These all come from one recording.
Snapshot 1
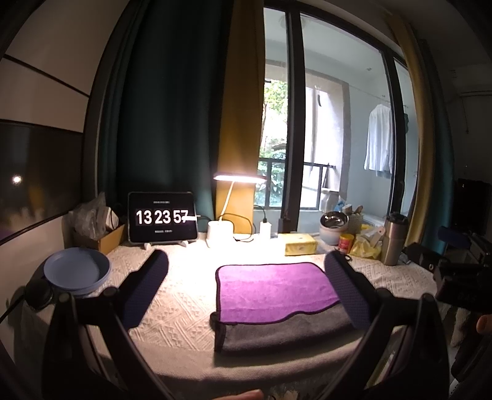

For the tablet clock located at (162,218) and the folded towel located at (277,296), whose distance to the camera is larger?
The tablet clock.
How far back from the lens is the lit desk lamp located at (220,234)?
65.6 cm.
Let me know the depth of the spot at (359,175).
229.6 cm.
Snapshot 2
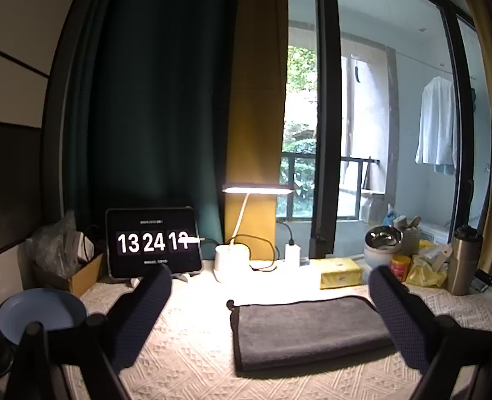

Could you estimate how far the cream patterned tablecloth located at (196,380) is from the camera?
28.6 cm.
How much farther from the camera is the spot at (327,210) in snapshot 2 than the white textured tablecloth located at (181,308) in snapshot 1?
51.8 cm.
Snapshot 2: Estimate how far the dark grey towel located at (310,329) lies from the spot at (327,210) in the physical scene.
50.3 cm.
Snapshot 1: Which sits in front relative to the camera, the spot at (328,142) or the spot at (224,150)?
The spot at (224,150).
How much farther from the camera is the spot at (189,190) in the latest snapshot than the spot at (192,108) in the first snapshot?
9.0 cm.
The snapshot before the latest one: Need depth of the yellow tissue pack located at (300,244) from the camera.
59.3 cm.
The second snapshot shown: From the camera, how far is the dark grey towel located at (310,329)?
40.4 cm.
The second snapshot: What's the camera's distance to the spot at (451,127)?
138.6 cm.
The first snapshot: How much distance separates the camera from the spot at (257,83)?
58.1 cm.
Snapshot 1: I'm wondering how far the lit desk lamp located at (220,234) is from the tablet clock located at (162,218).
21.2 cm.
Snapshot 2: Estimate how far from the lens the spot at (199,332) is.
40.4 cm.
